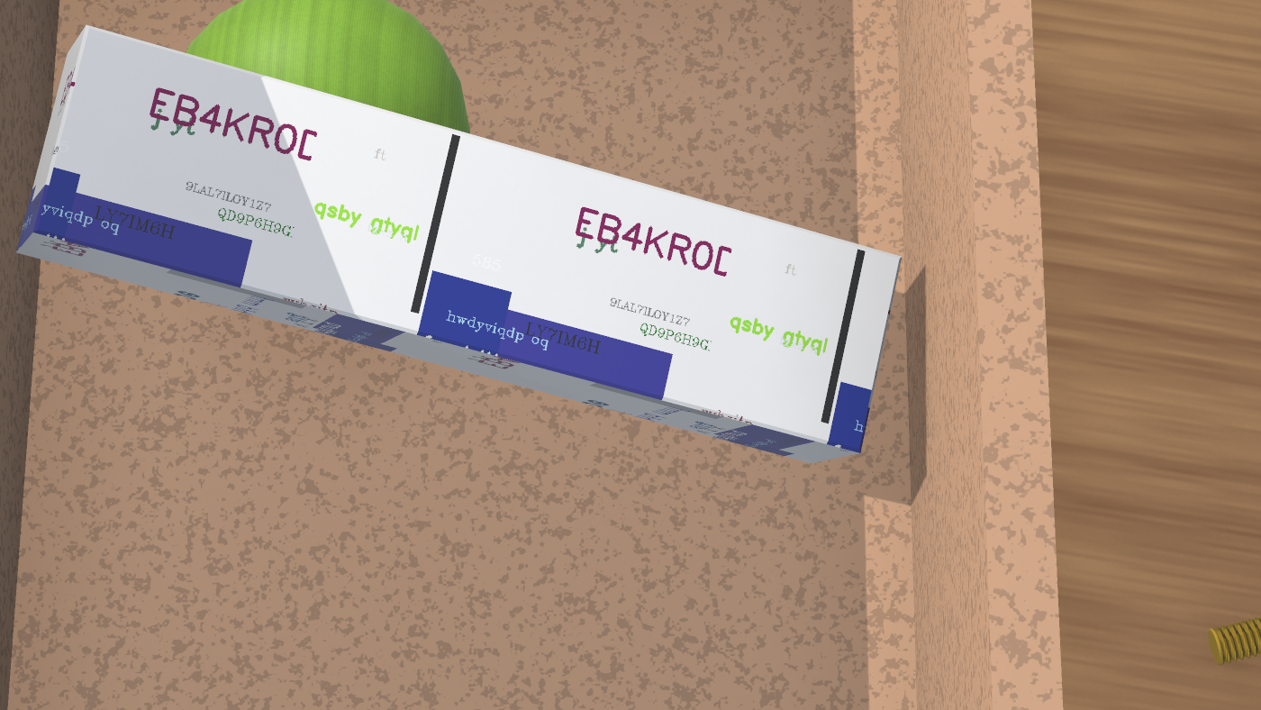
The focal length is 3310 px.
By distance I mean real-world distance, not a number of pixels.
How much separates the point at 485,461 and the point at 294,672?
75mm

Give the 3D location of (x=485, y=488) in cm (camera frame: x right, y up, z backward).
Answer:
(-3.8, -3.5, -87.0)

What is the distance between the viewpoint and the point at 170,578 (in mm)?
863

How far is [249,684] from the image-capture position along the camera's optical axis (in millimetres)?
852

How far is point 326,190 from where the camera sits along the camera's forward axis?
0.76 m

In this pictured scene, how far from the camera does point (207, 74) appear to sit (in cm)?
75.6

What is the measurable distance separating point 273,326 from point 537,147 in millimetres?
88

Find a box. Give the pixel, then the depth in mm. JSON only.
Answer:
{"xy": [457, 250], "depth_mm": 768}

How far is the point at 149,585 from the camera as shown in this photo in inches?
33.97

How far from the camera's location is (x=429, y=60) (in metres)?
0.82

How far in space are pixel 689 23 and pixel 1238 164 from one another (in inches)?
6.13

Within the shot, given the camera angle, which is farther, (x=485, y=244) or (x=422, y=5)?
(x=422, y=5)

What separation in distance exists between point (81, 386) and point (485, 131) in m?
0.13

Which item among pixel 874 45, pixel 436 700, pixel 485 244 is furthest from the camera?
pixel 874 45

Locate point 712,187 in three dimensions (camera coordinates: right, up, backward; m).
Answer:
(0.022, 0.045, -0.900)

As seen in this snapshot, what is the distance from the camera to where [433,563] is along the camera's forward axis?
0.86m

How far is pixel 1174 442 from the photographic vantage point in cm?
87.4

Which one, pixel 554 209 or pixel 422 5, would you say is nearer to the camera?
pixel 554 209
